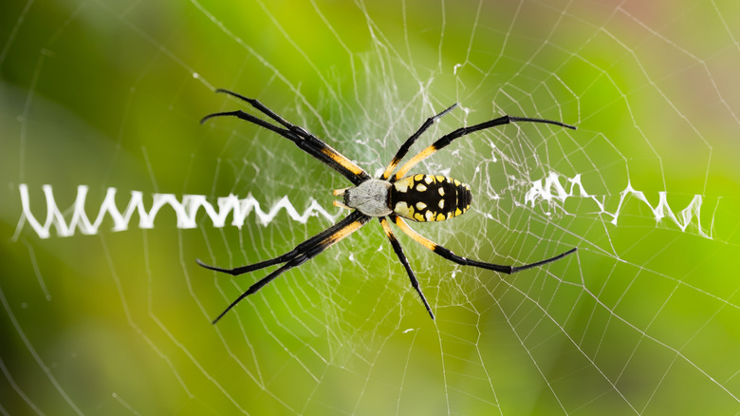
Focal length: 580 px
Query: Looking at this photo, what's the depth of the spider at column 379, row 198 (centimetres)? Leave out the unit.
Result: 10.6
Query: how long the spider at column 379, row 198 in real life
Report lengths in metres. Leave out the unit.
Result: 0.067
